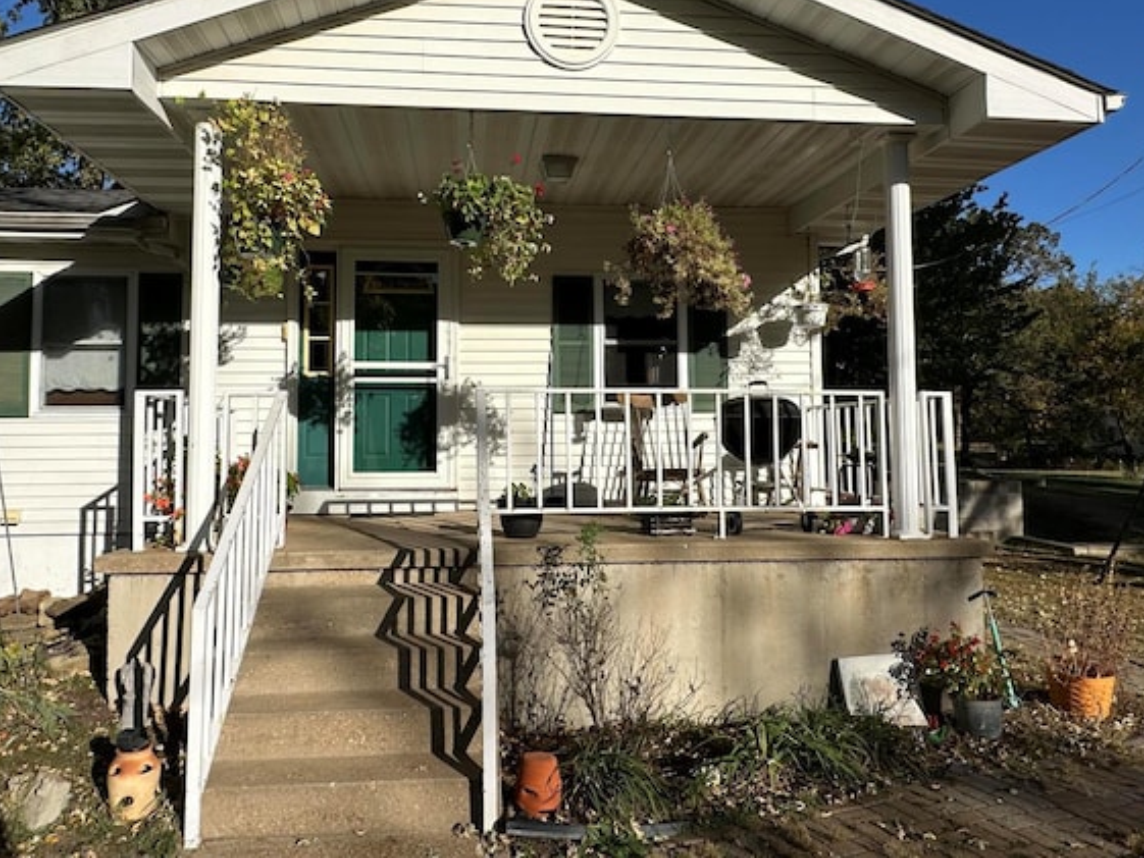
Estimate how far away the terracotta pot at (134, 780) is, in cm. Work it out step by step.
Edge pixels: (134, 750), (134, 823)
True size ≈ 31.4 cm
Size in pixels = 823 - 750 = 73 px
Focal length ≈ 860 px
Distance from the camera = focal length · true size / size in pixels = 860 · 31.4 / 73 = 369.9 cm
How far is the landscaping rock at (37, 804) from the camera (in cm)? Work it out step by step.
Edge pixels: (40, 769), (40, 831)
True size ≈ 27.6 cm
Size in pixels = 831 - 769 = 62 px
Distance from the camera = focal length · true size / size in pixels = 860 · 27.6 / 62 = 382.8 cm
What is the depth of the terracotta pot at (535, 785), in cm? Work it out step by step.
Edge pixels: (539, 751), (539, 820)
True size ≈ 29.5 cm
Size in pixels = 820 - 751 = 69 px
Distance from the camera = focal length · true size / size in pixels = 860 · 29.5 / 69 = 367.7 cm
